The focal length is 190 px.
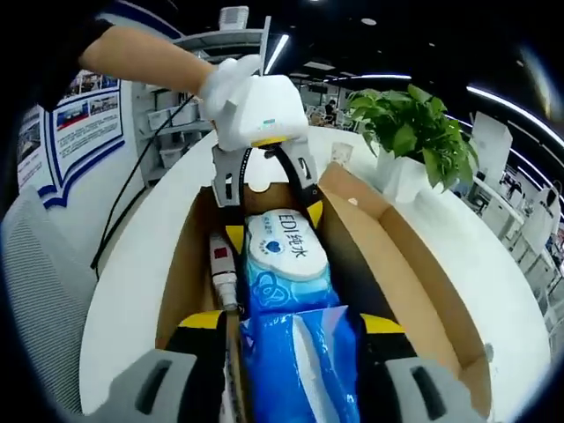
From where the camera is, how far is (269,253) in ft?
0.561

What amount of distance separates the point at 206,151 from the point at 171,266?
632mm

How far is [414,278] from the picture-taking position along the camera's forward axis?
0.212m

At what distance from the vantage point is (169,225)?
0.279 m

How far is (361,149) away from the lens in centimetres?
88.7

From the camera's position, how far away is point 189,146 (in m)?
1.975

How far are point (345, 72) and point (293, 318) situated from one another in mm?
6725

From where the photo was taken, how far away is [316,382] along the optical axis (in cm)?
8.9

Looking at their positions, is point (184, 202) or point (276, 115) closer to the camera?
point (276, 115)

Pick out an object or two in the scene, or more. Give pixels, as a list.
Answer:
- smooth white bench (132, 291)

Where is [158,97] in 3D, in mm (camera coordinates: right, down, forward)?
(-1693, -1679, 1463)

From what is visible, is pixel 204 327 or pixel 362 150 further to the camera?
pixel 362 150

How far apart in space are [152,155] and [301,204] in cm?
263.6

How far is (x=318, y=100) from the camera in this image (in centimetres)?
507.6

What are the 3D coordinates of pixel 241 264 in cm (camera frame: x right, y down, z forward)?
(-5.2, 3.9, 19.1)

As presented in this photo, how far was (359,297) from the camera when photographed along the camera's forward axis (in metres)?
0.143

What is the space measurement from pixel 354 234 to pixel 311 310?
0.084 m

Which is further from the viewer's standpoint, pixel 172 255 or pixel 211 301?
pixel 172 255
